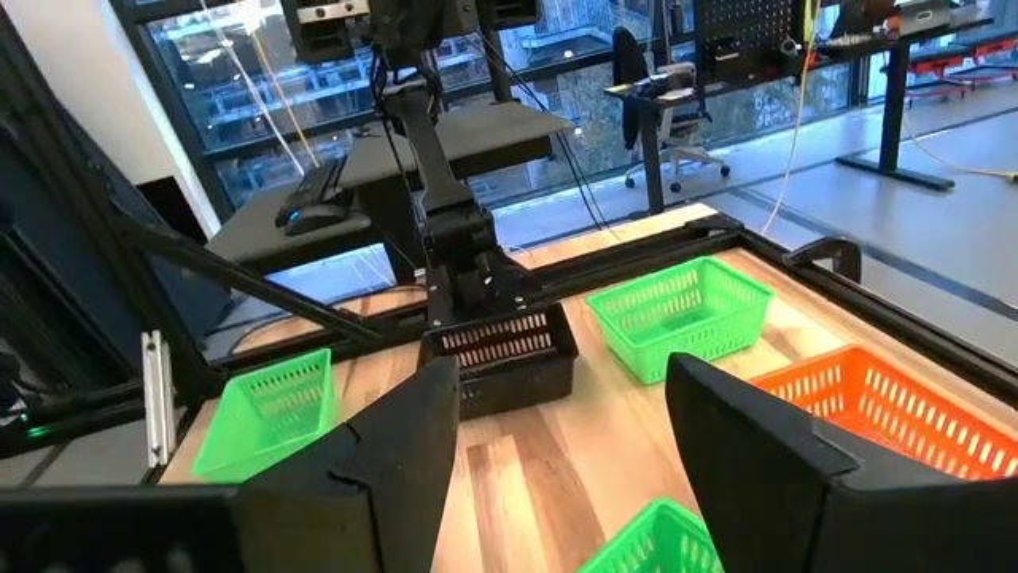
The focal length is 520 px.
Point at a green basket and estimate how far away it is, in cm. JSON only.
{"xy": [676, 312], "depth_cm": 59.3}
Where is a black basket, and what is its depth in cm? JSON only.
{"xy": [501, 350], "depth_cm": 57.3}
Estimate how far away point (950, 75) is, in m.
3.727
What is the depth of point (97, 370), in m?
2.443
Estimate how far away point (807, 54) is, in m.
2.189
